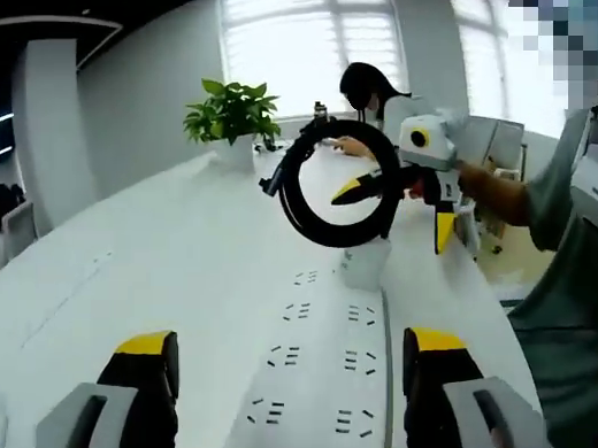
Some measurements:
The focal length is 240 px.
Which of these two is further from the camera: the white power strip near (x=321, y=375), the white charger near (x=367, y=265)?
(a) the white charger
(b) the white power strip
(a)
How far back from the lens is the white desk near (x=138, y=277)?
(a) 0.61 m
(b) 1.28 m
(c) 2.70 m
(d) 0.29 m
(d)
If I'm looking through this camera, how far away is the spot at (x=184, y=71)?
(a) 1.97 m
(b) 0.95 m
(a)
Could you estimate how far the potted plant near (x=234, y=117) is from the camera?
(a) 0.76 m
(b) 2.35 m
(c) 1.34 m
(a)
